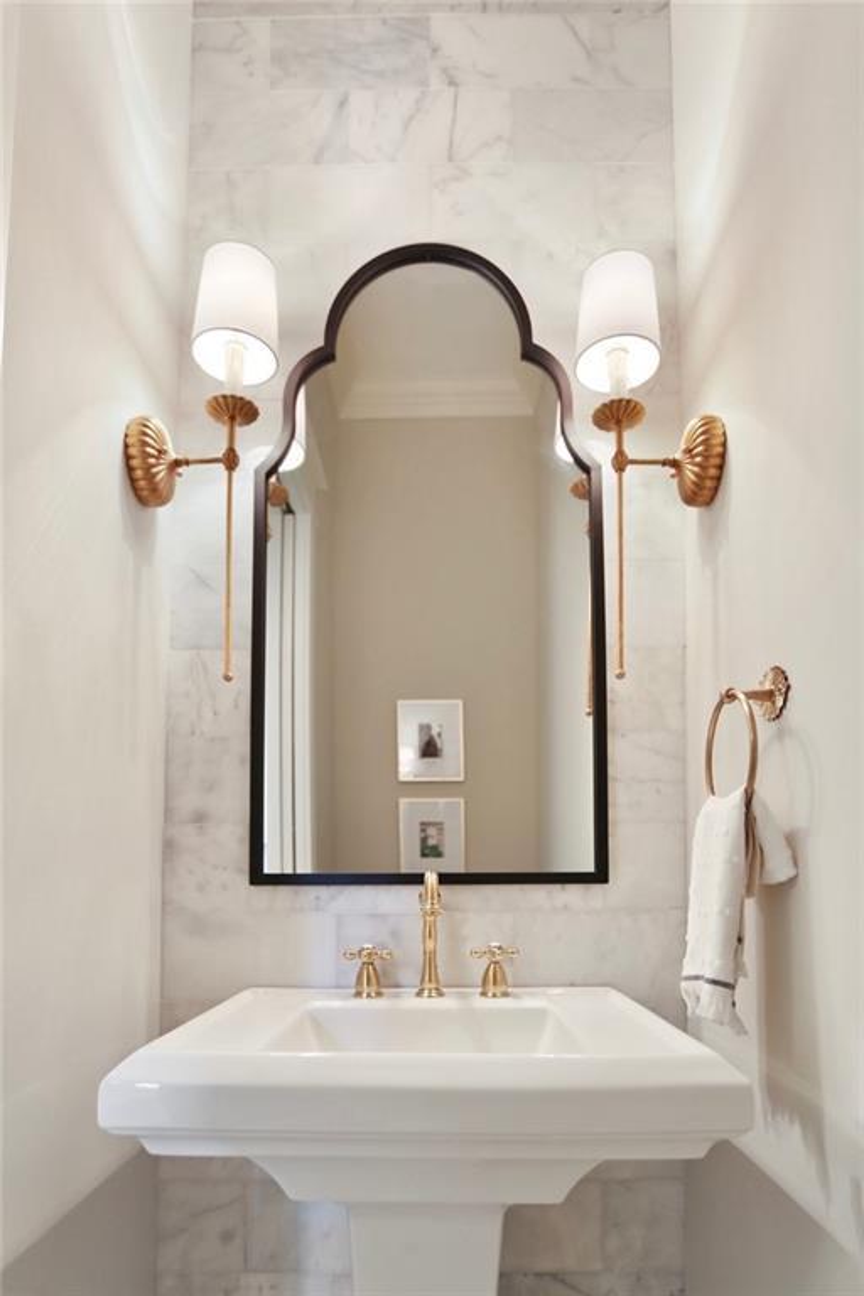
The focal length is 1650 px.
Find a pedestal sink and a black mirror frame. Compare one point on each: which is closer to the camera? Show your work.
Pedestal sink: at (424, 1109), depth ≈ 186.6 cm
Black mirror frame: at (594, 542), depth ≈ 254.7 cm
Depths: 186.6 < 254.7
Answer: pedestal sink
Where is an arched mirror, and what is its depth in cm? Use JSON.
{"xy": [429, 594], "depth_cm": 254.7}
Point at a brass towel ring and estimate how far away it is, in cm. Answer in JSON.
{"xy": [748, 704], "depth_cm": 205.1}
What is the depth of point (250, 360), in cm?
247.2
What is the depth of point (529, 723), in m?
2.499
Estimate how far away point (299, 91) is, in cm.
266.4
